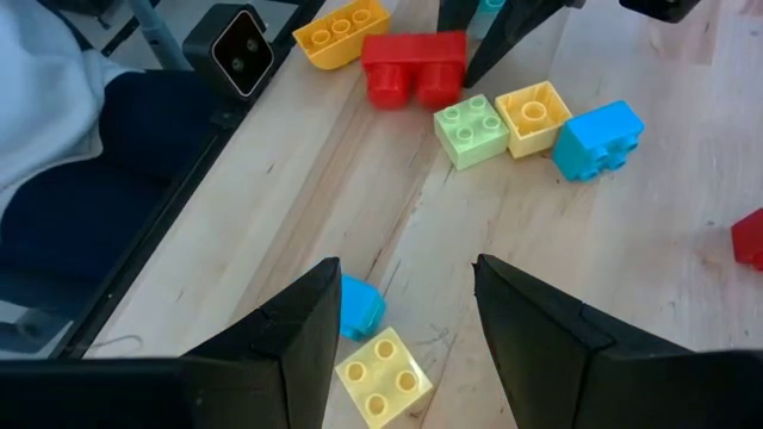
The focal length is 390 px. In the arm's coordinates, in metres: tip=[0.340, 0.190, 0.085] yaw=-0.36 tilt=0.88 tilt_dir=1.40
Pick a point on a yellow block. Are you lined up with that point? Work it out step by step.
Yellow block: pixel (383, 377)
Where the gripper would land, going straight down: (444, 340)
Gap right in the picture ~ -0.026 m
Gap up in the picture ~ -0.018 m
Picture right, in the arm's axes = (cos(yaw), sin(yaw)) = (cos(-0.36), sin(-0.36)) = (0.936, -0.352)
Picture up, in the arm's axes = (-sin(yaw), cos(yaw)) = (0.352, 0.936)
Move = gap right * picture right + gap up * picture up = -0.026 * (0.936, -0.352) + (-0.018) * (0.352, 0.936) = (-0.031, -0.008) m
New position = tip + move = (0.340, 0.190) + (-0.031, -0.008) = (0.309, 0.182) m
Distance to move = sqrt((-0.031)**2 + (-0.008)**2) = 0.032 m
Lined up (within 0.02 m)? 0.032 >= 0.02, so no
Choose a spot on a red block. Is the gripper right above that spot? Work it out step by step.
Red block: pixel (411, 61)
Where the gripper would land, going straight down: (444, 340)
Gap right in the picture ~ -0.004 m
Gap up in the picture ~ 0.156 m
Picture right, in the arm's axes = (cos(yaw), sin(yaw)) = (cos(-0.36), sin(-0.36)) = (0.936, -0.352)
Picture up, in the arm's axes = (-sin(yaw), cos(yaw)) = (0.352, 0.936)
Move = gap right * picture right + gap up * picture up = -0.004 * (0.936, -0.352) + 0.156 * (0.352, 0.936) = (0.051, 0.147) m
New position = tip + move = (0.340, 0.190) + (0.051, 0.147) = (0.391, 0.337) m
Distance to move = sqrt(0.051**2 + 0.147**2) = 0.156 m
Lined up (within 0.02 m)? 0.156 >= 0.02, so no
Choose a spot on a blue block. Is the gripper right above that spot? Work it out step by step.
Blue block: pixel (597, 141)
Where the gripper would land, going straight down: (444, 340)
Gap right in the picture ~ 0.083 m
Gap up in the picture ~ 0.084 m
Picture right, in the arm's axes = (cos(yaw), sin(yaw)) = (cos(-0.36), sin(-0.36)) = (0.936, -0.352)
Picture up, in the arm's axes = (-sin(yaw), cos(yaw)) = (0.352, 0.936)
Move = gap right * picture right + gap up * picture up = 0.083 * (0.936, -0.352) + 0.084 * (0.352, 0.936) = (0.107, 0.049) m
New position = tip + move = (0.340, 0.190) + (0.107, 0.049) = (0.447, 0.239) m
Distance to move = sqrt(0.107**2 + 0.049**2) = 0.118 m
Lined up (within 0.02 m)? 0.118 >= 0.02, so no
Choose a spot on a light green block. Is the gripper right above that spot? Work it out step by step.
Light green block: pixel (470, 126)
Where the gripper would land, going straight down: (444, 340)
Gap right in the picture ~ 0.025 m
Gap up in the picture ~ 0.110 m
Picture right, in the arm's axes = (cos(yaw), sin(yaw)) = (cos(-0.36), sin(-0.36)) = (0.936, -0.352)
Picture up, in the arm's axes = (-sin(yaw), cos(yaw)) = (0.352, 0.936)
Move = gap right * picture right + gap up * picture up = 0.025 * (0.936, -0.352) + 0.110 * (0.352, 0.936) = (0.062, 0.094) m
New position = tip + move = (0.340, 0.190) + (0.062, 0.094) = (0.402, 0.284) m
Distance to move = sqrt(0.062**2 + 0.094**2) = 0.113 m
Lined up (within 0.02 m)? 0.113 >= 0.02, so no
